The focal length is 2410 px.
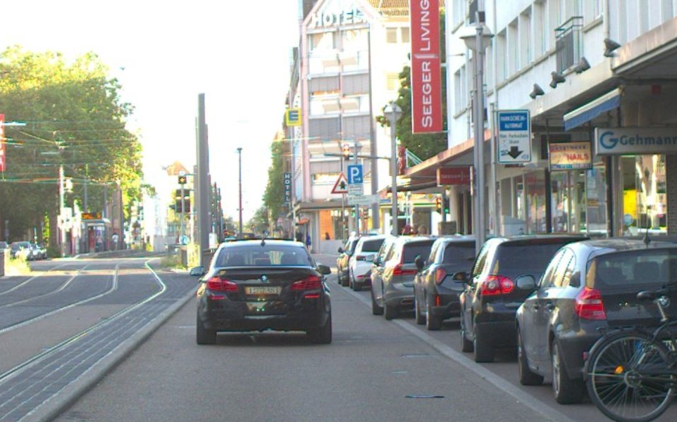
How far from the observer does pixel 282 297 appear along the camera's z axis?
32.2 m

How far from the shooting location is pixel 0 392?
2335 cm

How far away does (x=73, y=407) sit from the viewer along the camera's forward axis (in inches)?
820

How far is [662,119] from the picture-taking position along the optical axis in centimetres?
3675

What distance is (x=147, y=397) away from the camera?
23248 millimetres

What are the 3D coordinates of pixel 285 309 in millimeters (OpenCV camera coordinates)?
(-708, 1322, 32317)

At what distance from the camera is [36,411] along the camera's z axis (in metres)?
20.0

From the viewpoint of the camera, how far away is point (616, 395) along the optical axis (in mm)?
18587

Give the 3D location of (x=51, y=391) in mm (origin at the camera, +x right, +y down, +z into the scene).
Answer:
(-2752, 1720, 23074)

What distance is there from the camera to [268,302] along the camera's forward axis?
3236cm

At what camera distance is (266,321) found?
3235cm

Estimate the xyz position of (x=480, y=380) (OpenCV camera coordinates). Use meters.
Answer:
(1.52, 1.81, 25.82)
